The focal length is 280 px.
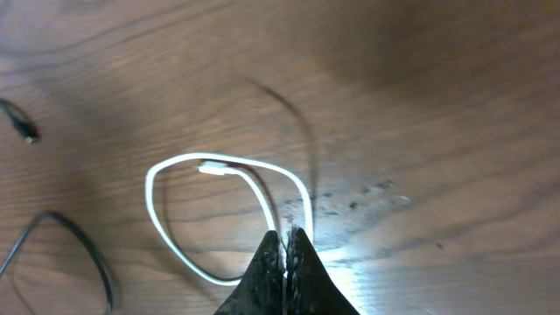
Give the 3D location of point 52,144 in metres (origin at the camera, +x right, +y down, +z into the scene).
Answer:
(-0.211, -0.011, 0.263)

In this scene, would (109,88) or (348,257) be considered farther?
(109,88)

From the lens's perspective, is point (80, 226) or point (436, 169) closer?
point (436, 169)

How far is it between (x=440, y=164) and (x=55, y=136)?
317 millimetres

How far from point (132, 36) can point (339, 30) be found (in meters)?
0.161

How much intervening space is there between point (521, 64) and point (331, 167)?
0.380 ft

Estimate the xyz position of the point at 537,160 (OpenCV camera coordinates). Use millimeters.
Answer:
(141, 2, 152)

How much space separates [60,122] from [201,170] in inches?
5.95

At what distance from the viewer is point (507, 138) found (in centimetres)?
15.5

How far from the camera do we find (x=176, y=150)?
22.2 centimetres

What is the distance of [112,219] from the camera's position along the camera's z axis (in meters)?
0.250

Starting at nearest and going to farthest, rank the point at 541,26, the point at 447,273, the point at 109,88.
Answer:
the point at 541,26
the point at 447,273
the point at 109,88

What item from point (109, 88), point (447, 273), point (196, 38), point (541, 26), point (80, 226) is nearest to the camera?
point (541, 26)

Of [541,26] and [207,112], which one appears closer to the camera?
[541,26]

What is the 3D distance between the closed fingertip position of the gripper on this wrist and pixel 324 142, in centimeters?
10.6

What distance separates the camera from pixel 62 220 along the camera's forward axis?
10.63 inches

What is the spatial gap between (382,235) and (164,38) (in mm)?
211

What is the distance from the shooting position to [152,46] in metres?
0.218

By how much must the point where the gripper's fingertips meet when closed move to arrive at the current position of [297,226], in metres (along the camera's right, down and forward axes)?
(0.014, 0.014, 0.103)

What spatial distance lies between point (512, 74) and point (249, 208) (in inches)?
6.98

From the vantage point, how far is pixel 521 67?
0.491 ft

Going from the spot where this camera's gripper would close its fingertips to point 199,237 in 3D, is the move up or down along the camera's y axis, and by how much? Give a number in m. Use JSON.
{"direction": "down", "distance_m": 0.030}

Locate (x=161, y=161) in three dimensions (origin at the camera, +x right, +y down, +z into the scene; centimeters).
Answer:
(-9.3, 0.4, 22.7)

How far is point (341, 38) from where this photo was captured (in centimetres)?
17.6

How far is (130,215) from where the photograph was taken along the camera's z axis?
0.798 feet

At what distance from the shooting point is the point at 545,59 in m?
0.146

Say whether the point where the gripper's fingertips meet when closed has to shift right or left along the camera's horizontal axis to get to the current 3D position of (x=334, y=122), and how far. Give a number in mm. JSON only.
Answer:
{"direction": "right", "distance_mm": 37}
